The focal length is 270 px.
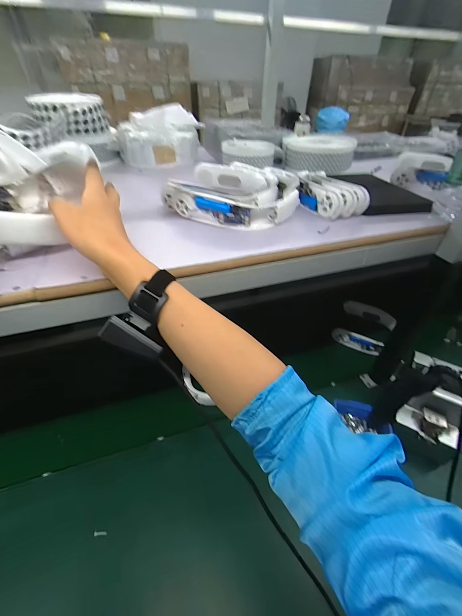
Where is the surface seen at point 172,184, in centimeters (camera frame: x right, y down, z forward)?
(-11.4, -24.1, 53.1)

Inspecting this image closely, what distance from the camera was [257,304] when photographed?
4.636 ft

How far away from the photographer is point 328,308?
1.155 meters

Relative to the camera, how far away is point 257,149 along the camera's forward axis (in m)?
0.729

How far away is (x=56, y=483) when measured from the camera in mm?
568

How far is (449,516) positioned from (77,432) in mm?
900

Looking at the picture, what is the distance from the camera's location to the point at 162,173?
0.850m

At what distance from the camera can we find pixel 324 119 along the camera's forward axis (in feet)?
5.731

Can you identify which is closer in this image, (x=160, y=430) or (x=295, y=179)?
(x=295, y=179)

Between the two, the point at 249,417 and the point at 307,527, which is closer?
the point at 307,527

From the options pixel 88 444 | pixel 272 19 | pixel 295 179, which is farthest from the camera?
pixel 272 19

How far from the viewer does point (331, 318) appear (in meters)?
1.150

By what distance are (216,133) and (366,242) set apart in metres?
0.746

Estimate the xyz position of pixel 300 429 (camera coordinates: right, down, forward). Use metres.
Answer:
(0.066, 0.115, 0.258)

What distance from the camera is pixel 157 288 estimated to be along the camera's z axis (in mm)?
300

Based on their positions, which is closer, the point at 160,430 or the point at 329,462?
the point at 329,462

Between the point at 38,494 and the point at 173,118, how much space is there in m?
1.042

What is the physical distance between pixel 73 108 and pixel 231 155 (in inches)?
17.03

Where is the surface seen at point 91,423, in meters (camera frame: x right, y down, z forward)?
(-0.432, 0.358, 0.842)

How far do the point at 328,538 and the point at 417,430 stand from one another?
1.817ft

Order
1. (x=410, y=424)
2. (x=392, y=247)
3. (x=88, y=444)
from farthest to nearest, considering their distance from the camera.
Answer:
(x=88, y=444), (x=410, y=424), (x=392, y=247)

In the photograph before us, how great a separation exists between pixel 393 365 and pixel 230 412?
0.732m

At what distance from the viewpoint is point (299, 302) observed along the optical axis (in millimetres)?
1264
